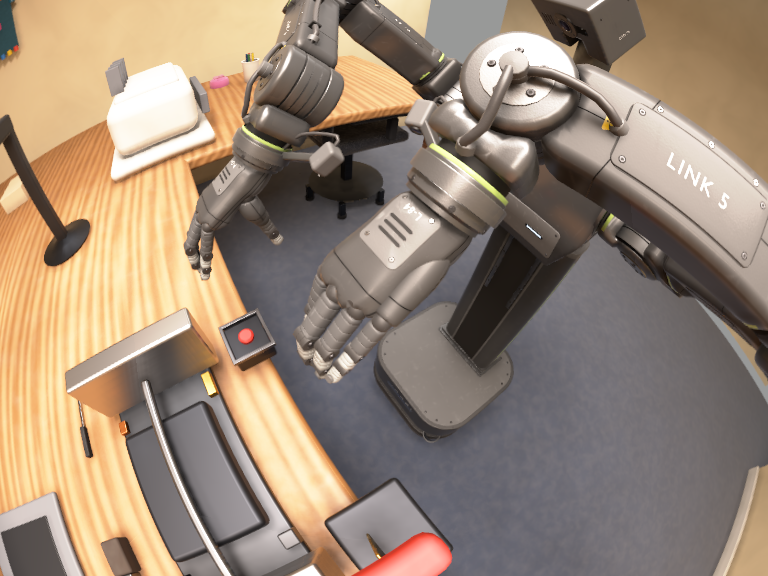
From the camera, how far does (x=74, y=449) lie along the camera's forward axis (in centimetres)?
32.8

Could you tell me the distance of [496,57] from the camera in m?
0.132

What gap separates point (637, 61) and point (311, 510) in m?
3.389

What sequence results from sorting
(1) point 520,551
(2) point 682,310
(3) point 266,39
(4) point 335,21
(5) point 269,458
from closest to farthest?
(4) point 335,21 → (5) point 269,458 → (1) point 520,551 → (3) point 266,39 → (2) point 682,310

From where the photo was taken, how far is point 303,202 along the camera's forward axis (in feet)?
6.441

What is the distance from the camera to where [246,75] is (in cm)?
131.3

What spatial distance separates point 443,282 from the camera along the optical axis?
5.503 ft

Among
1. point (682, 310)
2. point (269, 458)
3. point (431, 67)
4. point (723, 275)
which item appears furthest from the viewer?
point (682, 310)

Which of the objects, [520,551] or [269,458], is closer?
[269,458]

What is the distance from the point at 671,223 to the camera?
106 millimetres

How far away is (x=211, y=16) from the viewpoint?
1205 mm

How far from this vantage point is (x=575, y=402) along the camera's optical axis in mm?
1310

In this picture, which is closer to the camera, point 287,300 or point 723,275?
point 723,275

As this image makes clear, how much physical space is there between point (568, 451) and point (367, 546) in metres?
1.275

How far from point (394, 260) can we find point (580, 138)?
0.392 ft

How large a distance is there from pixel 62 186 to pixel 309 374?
1.336 meters

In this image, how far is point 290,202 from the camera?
1953mm

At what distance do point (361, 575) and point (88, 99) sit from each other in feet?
7.645

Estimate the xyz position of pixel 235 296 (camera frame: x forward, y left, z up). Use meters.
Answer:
(0.572, 0.286, -0.016)

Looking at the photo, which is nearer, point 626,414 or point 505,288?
point 505,288

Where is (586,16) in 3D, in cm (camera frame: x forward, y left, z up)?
(21.3, -22.6, 30.3)

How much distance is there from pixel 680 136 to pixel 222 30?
2.227 meters

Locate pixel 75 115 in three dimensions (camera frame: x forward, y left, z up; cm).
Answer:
(105.3, 182.1, 101.8)
